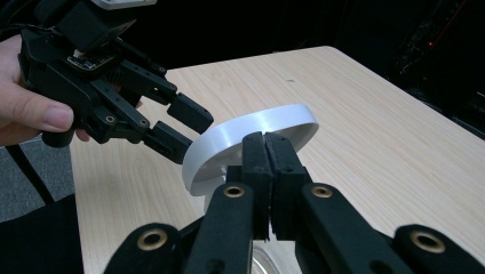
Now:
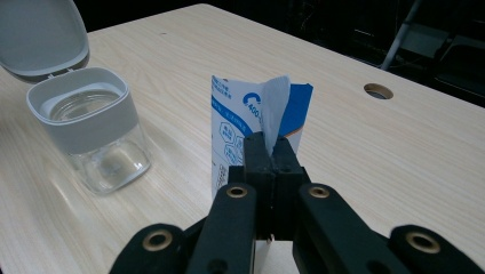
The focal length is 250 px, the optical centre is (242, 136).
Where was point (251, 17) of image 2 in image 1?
[350, 52]
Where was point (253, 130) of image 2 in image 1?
moved
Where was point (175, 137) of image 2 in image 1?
hidden
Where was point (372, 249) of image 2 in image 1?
on the gripper
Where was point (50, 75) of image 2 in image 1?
hidden
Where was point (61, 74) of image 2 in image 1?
hidden
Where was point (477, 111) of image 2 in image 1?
out of view
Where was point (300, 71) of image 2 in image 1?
[468, 182]
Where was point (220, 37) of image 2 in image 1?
[356, 100]
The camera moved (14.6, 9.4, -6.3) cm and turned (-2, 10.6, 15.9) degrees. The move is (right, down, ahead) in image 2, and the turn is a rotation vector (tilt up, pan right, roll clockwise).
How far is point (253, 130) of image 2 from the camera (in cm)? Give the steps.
Same point in image 1: it moved, so can't triangulate
Depth by eye: about 12.1 cm
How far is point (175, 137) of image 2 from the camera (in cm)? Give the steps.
Same point in image 1: hidden, so can't triangulate
Depth by eye: about 32.7 cm
